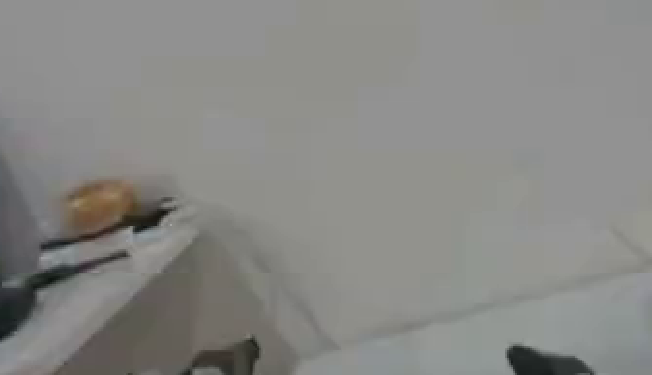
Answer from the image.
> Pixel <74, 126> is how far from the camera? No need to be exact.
~78 centimetres
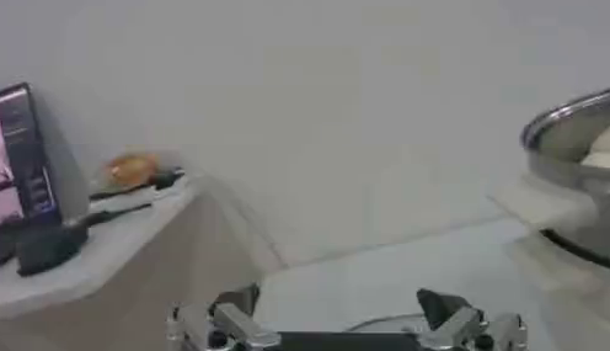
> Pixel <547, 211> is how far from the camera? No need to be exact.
~28 centimetres
